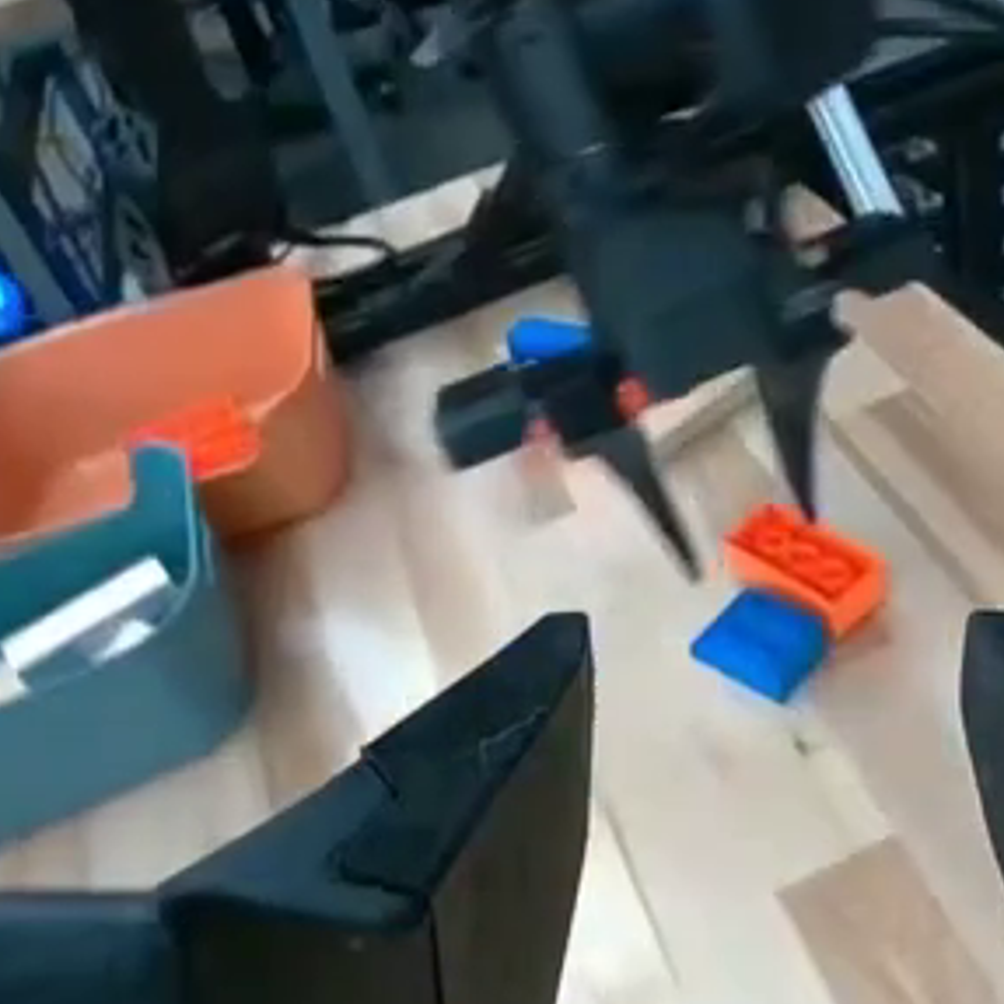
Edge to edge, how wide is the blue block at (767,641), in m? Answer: Approximately 0.044m.
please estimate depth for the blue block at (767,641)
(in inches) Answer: Approximately 17.8in.
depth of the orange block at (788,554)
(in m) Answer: Approximately 0.479m.
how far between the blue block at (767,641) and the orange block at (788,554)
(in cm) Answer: Approximately 4.4cm.
